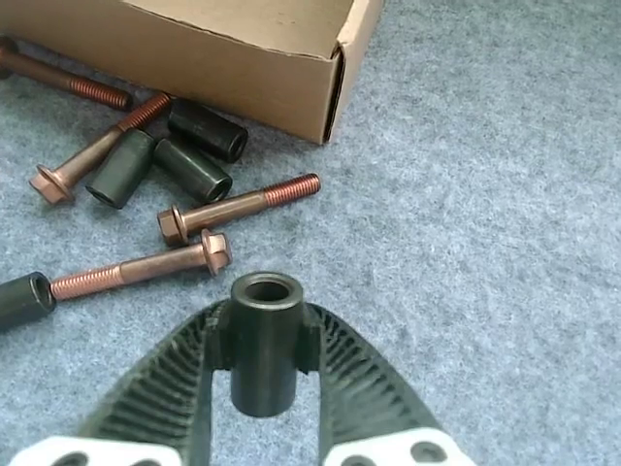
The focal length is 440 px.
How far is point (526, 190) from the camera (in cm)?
21.8
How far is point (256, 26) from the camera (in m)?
0.240
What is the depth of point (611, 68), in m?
0.248
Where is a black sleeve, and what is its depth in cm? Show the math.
Location: (263, 335)
Edges: (251, 415), (266, 272)
Size in the image = sqrt((266 - 251)^2 + (415 - 272)^2) = 144 px
Real size: about 3.8 cm
Distance from the camera = focal length * real size / size in the image = 440 * 3.8 / 144 = 11.6 cm
